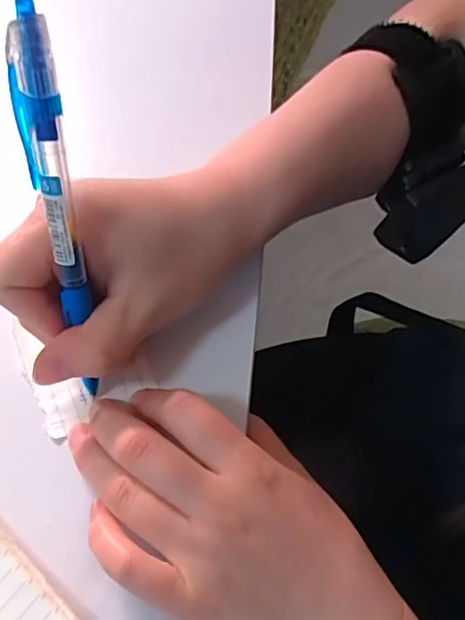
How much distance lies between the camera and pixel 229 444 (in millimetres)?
191

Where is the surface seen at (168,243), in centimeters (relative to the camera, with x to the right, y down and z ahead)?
(-2.5, -2.3, 21.0)

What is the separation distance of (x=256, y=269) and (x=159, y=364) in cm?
6.6

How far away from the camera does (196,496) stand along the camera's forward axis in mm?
178

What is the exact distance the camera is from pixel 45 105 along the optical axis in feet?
0.528

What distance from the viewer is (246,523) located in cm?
17.8

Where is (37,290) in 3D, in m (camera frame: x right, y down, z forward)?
(-0.073, -0.006, 0.194)

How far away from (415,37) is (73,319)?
0.206m

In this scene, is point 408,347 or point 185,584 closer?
point 185,584

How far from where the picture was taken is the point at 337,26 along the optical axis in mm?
1096

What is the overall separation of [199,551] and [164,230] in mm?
121

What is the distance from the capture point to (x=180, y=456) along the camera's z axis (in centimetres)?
18.6

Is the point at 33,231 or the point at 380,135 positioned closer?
the point at 33,231

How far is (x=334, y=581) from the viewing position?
0.180m

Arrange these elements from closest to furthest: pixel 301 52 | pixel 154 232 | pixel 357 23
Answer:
pixel 154 232 → pixel 301 52 → pixel 357 23

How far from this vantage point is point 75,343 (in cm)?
19.5

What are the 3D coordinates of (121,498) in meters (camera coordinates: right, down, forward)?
(-0.042, 0.071, 0.180)

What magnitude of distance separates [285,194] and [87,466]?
0.144m

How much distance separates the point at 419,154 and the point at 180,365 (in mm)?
161

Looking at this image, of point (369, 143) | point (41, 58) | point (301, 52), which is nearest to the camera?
point (41, 58)

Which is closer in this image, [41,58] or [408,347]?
[41,58]

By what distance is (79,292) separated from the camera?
7.72 inches

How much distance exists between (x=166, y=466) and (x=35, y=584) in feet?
0.243
